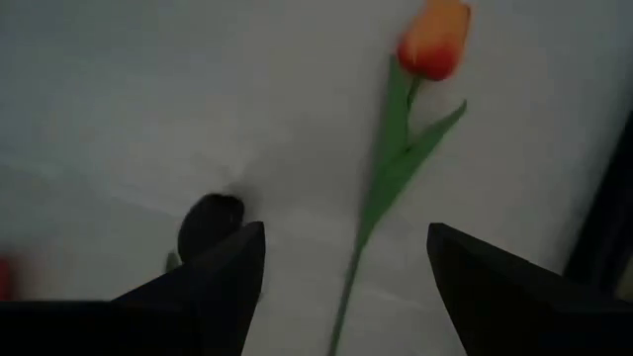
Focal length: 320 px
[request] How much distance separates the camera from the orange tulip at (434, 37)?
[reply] 17.0 cm
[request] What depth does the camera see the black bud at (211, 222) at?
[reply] 17.7 cm
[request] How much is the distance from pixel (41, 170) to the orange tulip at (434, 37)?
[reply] 25.4 cm
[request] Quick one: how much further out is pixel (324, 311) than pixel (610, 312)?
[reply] 16.2 cm
